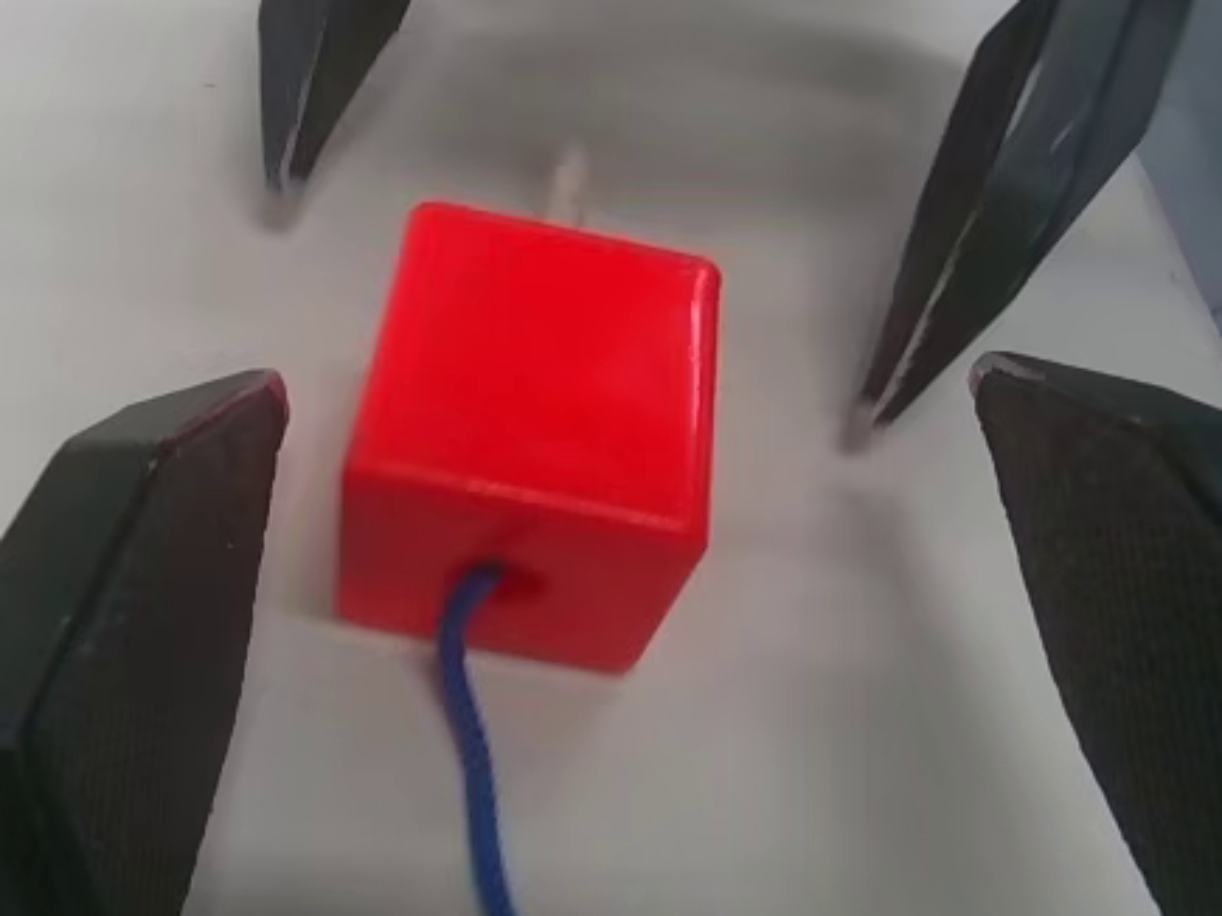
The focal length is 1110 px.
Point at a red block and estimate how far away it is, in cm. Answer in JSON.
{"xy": [537, 414], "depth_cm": 9.1}
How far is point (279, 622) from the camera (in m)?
0.10
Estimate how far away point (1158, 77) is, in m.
0.12
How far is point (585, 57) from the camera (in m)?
0.16
